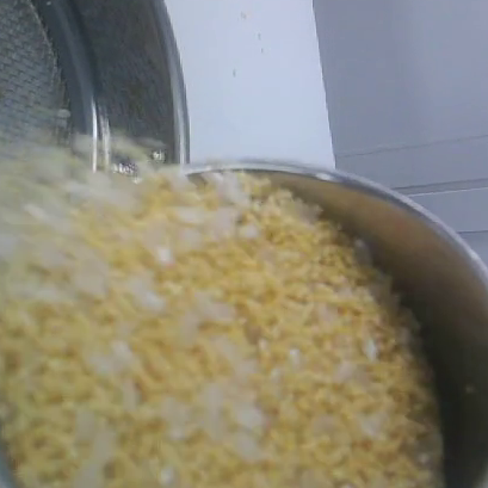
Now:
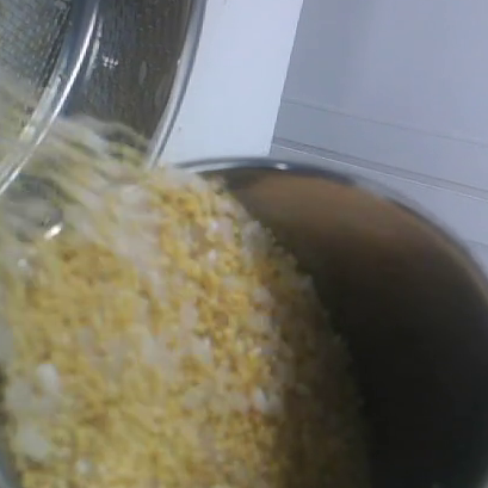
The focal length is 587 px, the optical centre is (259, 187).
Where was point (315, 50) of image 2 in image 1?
[371, 96]
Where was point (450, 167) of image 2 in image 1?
out of view
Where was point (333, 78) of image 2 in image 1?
[399, 114]
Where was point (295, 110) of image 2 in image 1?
[373, 158]
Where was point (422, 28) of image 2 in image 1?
[468, 33]
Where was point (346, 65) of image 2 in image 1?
[406, 97]
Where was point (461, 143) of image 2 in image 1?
out of view
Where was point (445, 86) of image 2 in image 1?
out of view
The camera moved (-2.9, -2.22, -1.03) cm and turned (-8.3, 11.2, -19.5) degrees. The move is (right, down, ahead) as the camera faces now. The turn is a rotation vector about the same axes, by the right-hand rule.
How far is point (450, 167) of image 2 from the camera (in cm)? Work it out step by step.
In image 1: out of view, so can't triangulate
Depth by eye ~ 85.5 cm
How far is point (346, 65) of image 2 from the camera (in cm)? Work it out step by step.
In image 1: (406, 97)
Lens distortion: small
Without the rotation = (406, 97) rotated by (8.3, -11.2, 19.5) degrees = (328, 49)
Disparity in x = 328 - 346 = -18 px
Pixels from centre = 328 - 259 = 69 px
Depth = (focal length * move right - pixels from centre * move ahead) / disparity = (587 * (-2.9) - 69 * (-1.03)) / (-18) = (-1702.3 - (-71.07)) / (-18) = -1631.23 / (-18) = 90.6 cm
